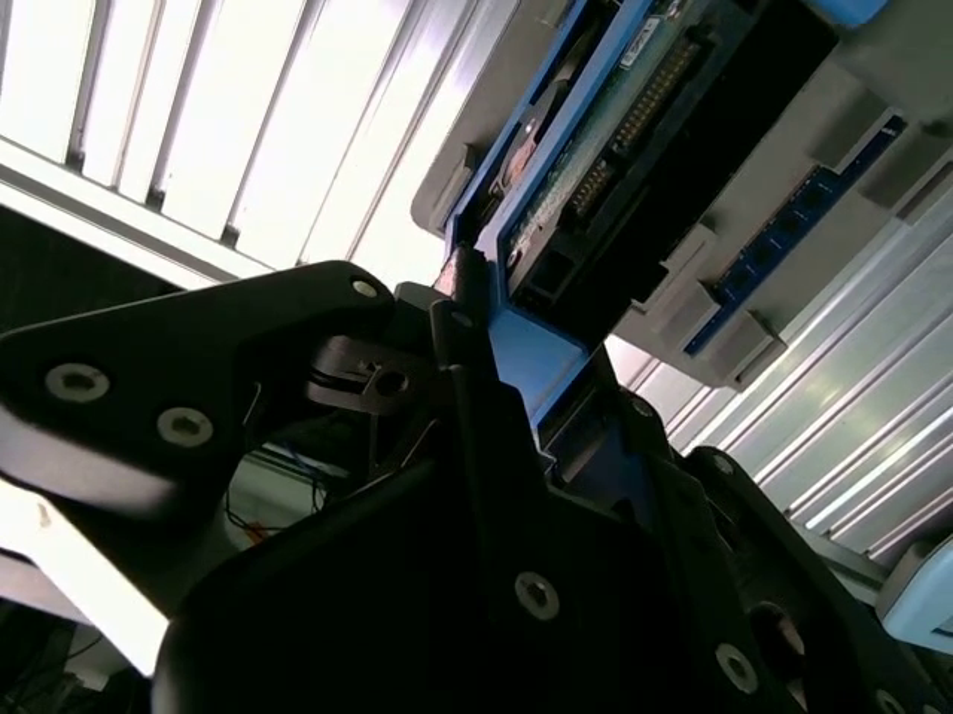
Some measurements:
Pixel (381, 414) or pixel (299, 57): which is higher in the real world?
pixel (381, 414)
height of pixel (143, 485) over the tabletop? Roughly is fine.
0.24 meters
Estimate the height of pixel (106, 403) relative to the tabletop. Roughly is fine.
0.24 meters
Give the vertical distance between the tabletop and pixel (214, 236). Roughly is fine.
0.00 meters
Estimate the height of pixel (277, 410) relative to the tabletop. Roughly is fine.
0.21 meters
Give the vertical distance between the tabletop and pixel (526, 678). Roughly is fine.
0.26 meters
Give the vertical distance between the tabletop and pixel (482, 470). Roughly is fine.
0.23 meters
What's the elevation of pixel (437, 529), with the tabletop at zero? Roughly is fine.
0.24 meters
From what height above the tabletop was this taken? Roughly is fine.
0.29 meters
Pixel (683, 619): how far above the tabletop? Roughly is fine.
0.25 meters
